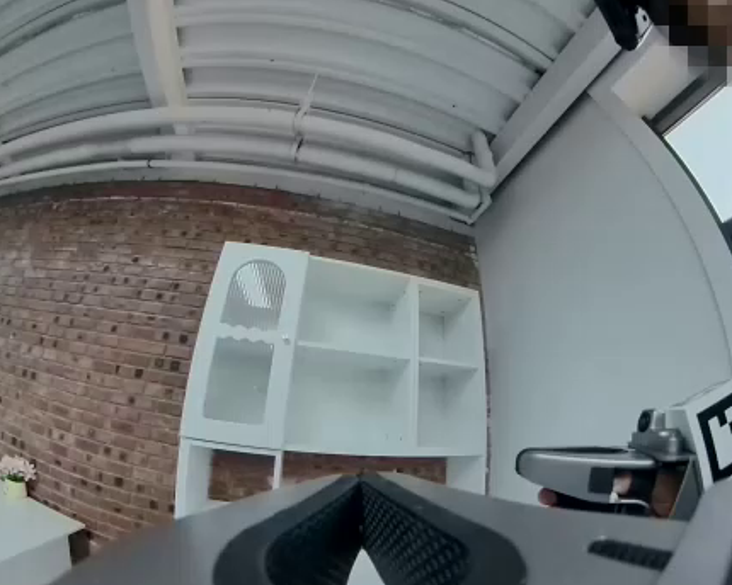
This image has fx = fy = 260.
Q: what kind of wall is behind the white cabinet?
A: It's a brown-red brick wall.
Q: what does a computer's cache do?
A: It keeps frequently used data close at hand so it can be accessed faster.
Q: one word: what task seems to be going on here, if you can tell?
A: Unclear
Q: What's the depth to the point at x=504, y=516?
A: approx. 0.052 metres
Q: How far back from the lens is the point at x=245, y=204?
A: approx. 1.285 metres
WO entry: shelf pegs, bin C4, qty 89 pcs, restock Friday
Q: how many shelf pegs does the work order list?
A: The work order lists 89 pcs of shelf pegs.
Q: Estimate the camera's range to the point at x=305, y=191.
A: approx. 1.413 metres
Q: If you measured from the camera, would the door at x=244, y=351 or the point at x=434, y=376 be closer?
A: the door at x=244, y=351
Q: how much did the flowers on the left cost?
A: Can't tell from the photo.
